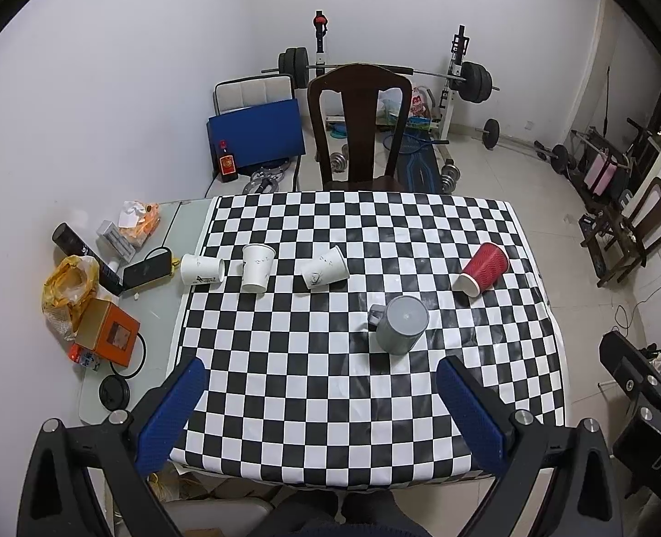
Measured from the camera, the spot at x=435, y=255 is 61 cm away.
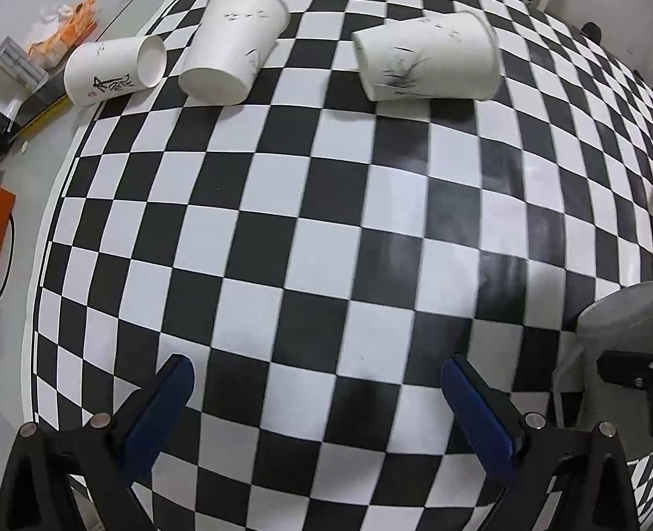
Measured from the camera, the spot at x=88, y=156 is 20 cm away.
